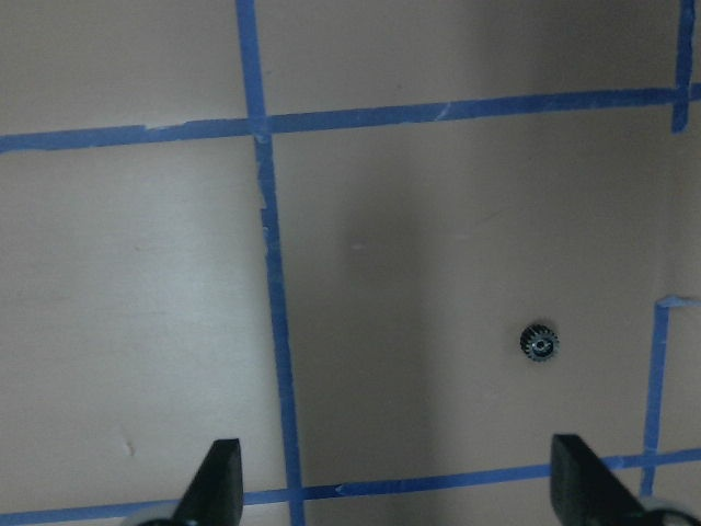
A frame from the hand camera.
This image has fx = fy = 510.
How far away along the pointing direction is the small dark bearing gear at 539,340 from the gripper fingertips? about 15.8cm
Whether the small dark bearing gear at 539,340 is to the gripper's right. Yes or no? yes
